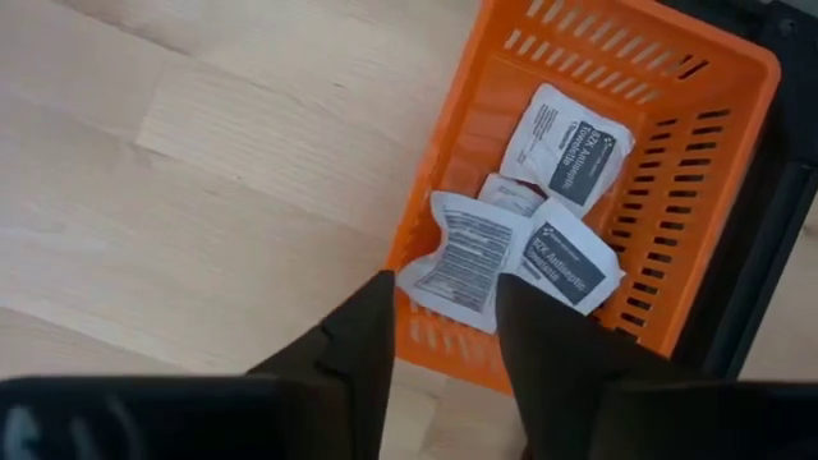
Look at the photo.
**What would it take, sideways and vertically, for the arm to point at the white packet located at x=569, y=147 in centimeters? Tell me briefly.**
Roughly 6.4 cm to the right and 2.3 cm up.

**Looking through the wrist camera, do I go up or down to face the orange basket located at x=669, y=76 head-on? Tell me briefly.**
Up, in its own frame.

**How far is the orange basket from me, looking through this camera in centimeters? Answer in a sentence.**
The depth is 17.4 cm.

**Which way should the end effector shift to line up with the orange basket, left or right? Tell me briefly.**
Confirmed: right.

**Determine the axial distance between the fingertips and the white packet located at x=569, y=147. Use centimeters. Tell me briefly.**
Looks like 10.1 cm.

